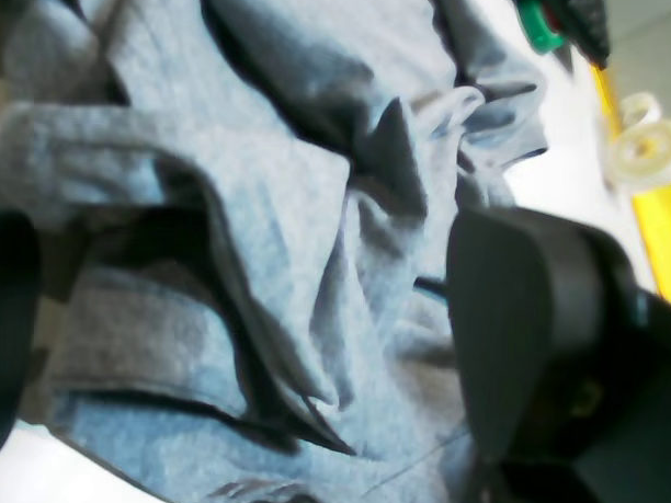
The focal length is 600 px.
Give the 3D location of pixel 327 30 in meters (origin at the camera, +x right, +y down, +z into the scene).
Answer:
(-0.004, -0.075, 0.206)

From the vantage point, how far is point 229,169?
14.2 centimetres

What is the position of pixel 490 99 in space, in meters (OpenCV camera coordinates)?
(0.092, -0.092, 0.382)

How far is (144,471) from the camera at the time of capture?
0.16m

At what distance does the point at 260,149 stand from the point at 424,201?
0.08 metres

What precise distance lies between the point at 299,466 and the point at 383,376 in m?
0.04

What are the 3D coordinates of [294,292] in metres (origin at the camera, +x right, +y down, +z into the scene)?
(-0.011, 0.011, 0.158)

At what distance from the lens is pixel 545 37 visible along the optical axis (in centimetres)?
53.4

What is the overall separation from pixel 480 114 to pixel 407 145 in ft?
0.58

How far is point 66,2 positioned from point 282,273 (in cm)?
9.6

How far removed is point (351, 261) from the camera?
0.653 ft

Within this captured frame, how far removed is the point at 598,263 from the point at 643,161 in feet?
1.84

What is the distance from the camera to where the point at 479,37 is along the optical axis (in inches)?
15.08

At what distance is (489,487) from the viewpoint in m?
0.30

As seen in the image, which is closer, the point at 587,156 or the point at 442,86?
the point at 442,86

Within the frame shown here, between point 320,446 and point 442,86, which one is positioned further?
point 442,86

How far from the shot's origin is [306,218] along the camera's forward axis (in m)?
0.17

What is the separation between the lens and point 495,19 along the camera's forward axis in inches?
18.88

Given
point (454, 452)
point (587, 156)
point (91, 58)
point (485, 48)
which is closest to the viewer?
point (91, 58)

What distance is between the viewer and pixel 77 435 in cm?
14.9

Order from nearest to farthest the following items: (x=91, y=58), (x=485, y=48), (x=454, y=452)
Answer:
1. (x=91, y=58)
2. (x=454, y=452)
3. (x=485, y=48)

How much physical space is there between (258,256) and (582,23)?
0.51 m

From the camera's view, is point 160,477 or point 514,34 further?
point 514,34
